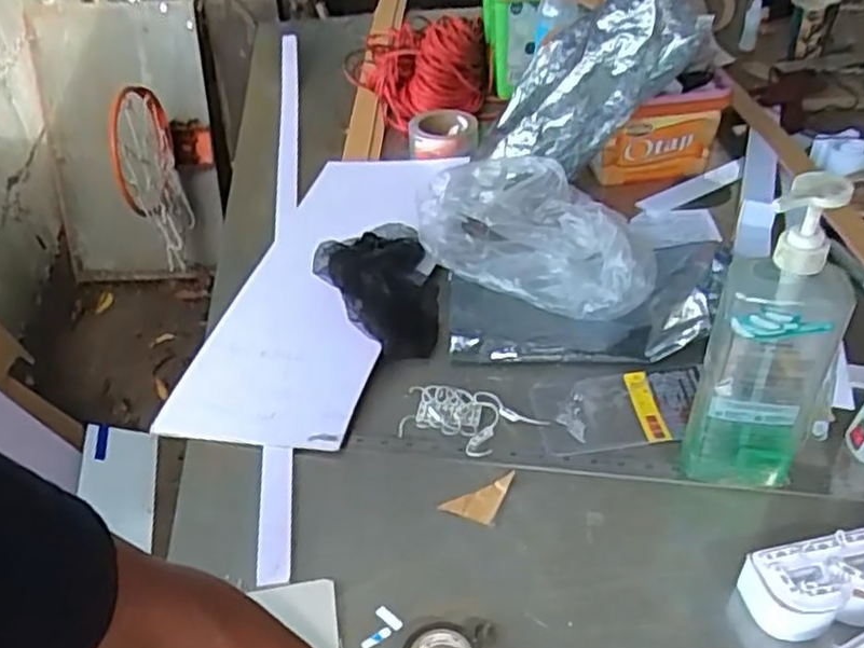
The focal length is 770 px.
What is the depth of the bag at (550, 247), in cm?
90.8
